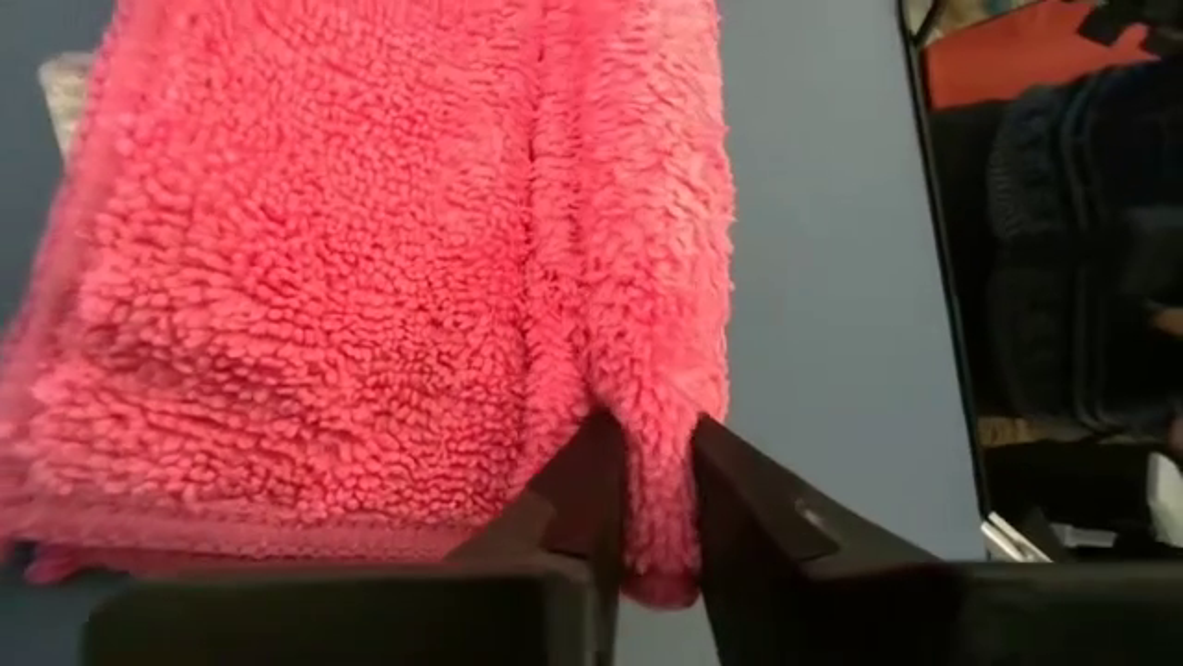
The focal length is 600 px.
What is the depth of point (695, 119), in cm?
12.2
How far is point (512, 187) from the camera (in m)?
0.134
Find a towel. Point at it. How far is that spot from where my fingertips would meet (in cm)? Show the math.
Where the fingertips would meet: pixel (652, 444), depth ≈ 11.0 cm
Towel: pixel (651, 417), depth ≈ 9.6 cm
Ahead = object depth - fingertip depth = 9.6 - 11.0 = -1.4 cm
Right of the fingertips ≈ -0.1 cm
Down from the fingertips ≈ -0.7 cm
Total distance = sqrt(ahead^2 + right^2 + down^2) = sqrt((-1.4)^2 + (-0.1)^2 + (-0.7)^2) = 1.6 cm
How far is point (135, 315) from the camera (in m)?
0.092
